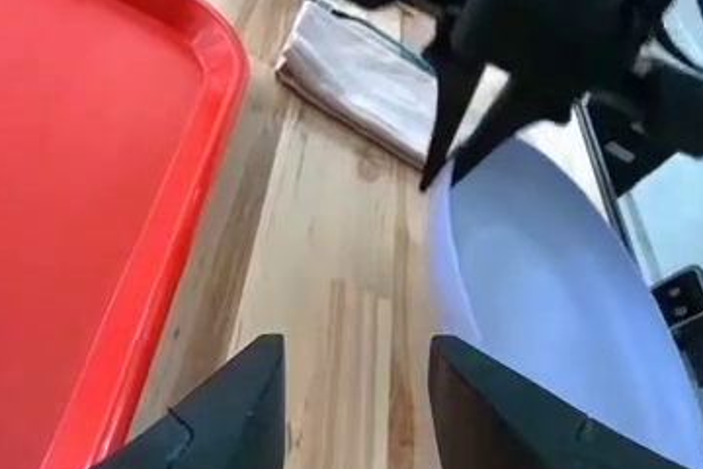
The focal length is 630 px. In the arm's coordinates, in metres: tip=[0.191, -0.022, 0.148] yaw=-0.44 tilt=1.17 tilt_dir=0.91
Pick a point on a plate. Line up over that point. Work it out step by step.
Plate: pixel (559, 296)
Spot straight below the gripper: below the picture
Offset right in the picture ≈ 0.232 m
Offset up in the picture ≈ 0.202 m
Picture right, in the arm's axes = (cos(yaw), sin(yaw)) = (cos(-0.44), sin(-0.44)) = (0.905, -0.426)
Picture up, in the arm's axes = (-sin(yaw), cos(yaw)) = (0.426, 0.905)
Move = offset right × picture right + offset up × picture up = 0.232 × (0.905, -0.426) + 0.202 × (0.426, 0.905) = (0.296, 0.084) m
Goal = tip + move = (0.191, -0.022) + (0.296, 0.084) = (0.487, 0.062) m
Distance to move = √(0.296² + 0.084²) = 0.308 m
Lined up before the move (within 0.02 m)? 0.308 ≥ 0.02, so no
